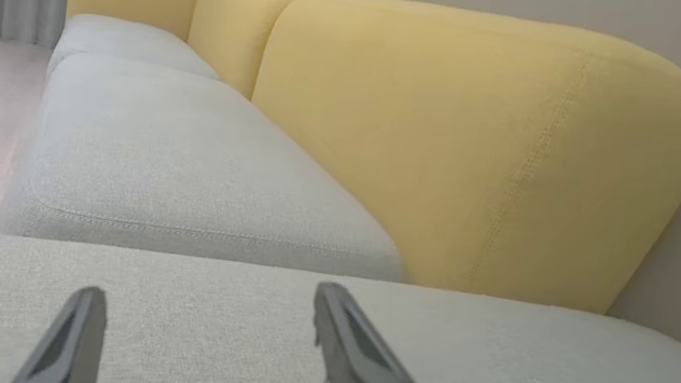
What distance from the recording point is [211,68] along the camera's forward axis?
1958mm

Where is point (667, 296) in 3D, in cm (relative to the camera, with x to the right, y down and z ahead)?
(46.6, 15.6, 87.4)

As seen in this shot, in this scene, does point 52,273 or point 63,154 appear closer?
point 52,273

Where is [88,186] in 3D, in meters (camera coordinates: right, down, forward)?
(-0.307, -0.011, 0.609)

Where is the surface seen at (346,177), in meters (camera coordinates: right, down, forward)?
(0.008, -0.027, 1.092)

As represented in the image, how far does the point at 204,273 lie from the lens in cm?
45.6

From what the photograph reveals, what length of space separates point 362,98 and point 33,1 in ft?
10.169

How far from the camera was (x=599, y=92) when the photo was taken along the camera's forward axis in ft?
2.451

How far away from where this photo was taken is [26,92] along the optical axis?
218.1cm

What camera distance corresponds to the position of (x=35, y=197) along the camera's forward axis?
0.573 m

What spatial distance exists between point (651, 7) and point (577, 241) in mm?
449

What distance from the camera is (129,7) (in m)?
2.652

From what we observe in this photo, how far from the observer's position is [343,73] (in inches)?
47.33

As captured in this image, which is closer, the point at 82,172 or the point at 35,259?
the point at 35,259

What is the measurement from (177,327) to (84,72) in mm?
1026

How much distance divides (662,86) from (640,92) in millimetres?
39

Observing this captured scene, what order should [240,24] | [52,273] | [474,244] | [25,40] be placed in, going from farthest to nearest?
[25,40] → [240,24] → [474,244] → [52,273]

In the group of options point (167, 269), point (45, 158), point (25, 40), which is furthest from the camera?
point (25, 40)

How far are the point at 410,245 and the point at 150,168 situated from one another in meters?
0.423

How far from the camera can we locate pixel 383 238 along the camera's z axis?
81.7 centimetres

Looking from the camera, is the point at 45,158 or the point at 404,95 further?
the point at 404,95

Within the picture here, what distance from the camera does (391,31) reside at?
109.4 centimetres

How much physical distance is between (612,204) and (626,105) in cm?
13.1
